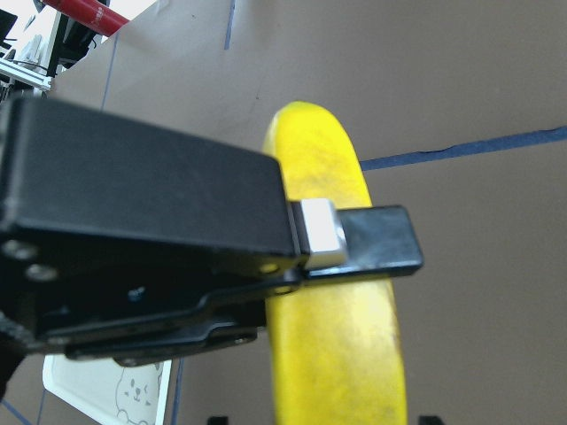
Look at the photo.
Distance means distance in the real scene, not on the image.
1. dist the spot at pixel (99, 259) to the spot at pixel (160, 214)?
1.5 centimeters
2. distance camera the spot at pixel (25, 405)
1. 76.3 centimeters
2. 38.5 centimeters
1. 76.3 centimeters
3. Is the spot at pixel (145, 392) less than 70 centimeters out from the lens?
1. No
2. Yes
2. Yes
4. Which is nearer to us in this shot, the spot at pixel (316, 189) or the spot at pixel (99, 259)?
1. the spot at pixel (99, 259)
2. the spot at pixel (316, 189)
1. the spot at pixel (99, 259)
